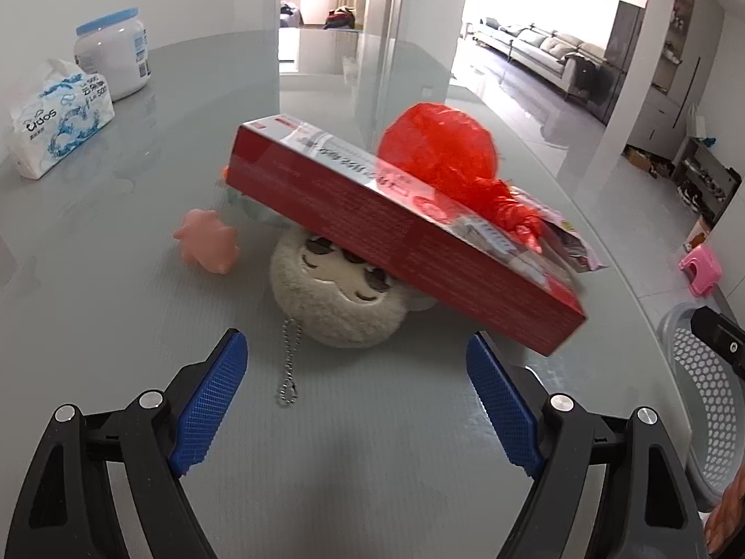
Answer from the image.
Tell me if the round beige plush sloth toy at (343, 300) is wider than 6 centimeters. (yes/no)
No.

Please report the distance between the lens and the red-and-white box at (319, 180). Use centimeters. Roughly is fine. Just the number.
16

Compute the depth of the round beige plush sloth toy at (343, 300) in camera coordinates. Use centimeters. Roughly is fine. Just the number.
16

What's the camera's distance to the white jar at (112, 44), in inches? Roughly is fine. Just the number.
14

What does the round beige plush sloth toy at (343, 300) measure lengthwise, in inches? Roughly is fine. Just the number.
3

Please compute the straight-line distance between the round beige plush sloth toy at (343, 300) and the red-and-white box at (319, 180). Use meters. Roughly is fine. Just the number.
0.06

